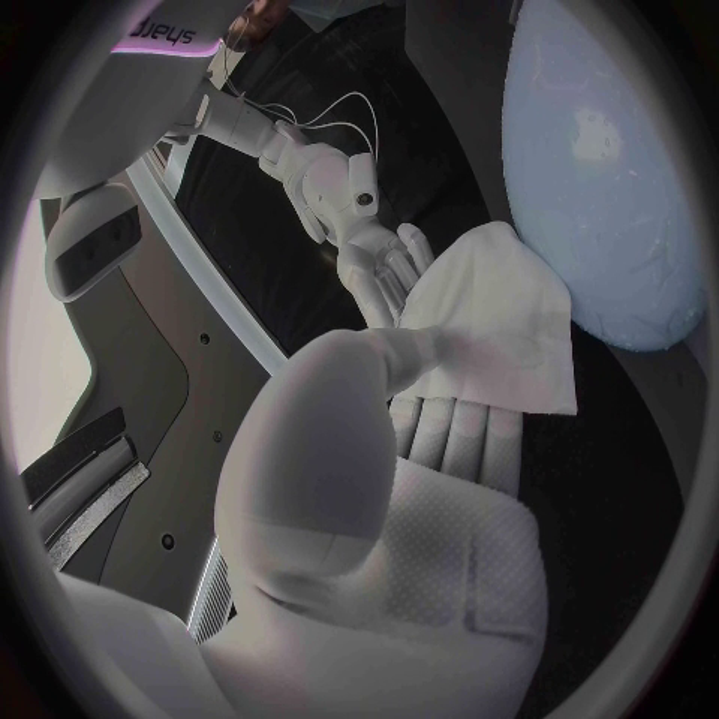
How far away does the spot at pixel (240, 331) sit from the point where this was shot? ~1.34 m
Measure how far the spot at pixel (433, 179) and the spot at pixel (220, 205) are from each other. ~1.33 m
What's the distance to the spot at pixel (282, 348) from the camera position? ~1.58 m
Compute the norm of the vector from the spot at pixel (282, 348) to the spot at pixel (246, 381). ~0.39 m
Is the spot at pixel (288, 277) or is the spot at pixel (271, 351) the farther one from the camera? the spot at pixel (271, 351)
